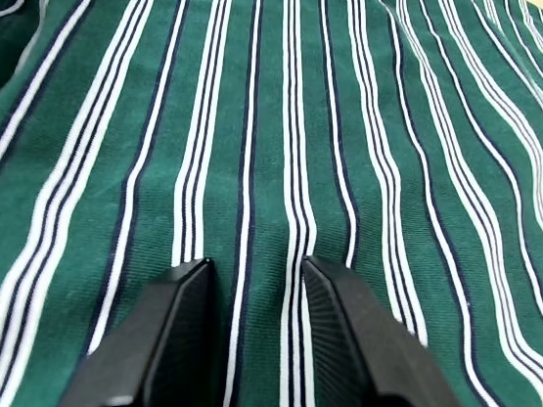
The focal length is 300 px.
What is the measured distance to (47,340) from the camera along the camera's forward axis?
0.08 m

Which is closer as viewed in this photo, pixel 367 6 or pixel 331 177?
pixel 331 177

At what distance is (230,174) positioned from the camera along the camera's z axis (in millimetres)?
117

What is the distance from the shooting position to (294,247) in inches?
4.10

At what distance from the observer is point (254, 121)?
13.4 centimetres

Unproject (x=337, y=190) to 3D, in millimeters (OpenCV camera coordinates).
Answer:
(27, -5, 122)

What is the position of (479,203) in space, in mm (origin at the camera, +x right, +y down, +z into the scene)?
(92, 0, 133)

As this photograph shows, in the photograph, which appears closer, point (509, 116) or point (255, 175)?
point (255, 175)

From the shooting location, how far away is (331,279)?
75 mm

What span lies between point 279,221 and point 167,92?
7.5 cm

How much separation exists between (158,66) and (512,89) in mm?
197

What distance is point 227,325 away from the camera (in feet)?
0.29

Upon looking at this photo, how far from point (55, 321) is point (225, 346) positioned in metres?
0.05

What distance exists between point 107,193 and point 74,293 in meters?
0.04

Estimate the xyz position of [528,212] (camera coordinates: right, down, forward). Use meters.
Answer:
(0.117, 0.004, 0.137)

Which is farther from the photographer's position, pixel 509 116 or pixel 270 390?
pixel 509 116

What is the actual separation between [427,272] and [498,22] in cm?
21.3

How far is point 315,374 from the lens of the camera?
8.6 cm

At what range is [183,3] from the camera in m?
0.16

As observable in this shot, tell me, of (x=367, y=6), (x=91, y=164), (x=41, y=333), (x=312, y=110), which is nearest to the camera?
(x=41, y=333)

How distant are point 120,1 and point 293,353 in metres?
0.17

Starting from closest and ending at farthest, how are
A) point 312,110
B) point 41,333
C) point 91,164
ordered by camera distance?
point 41,333, point 91,164, point 312,110

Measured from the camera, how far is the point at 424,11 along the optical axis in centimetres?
21.4
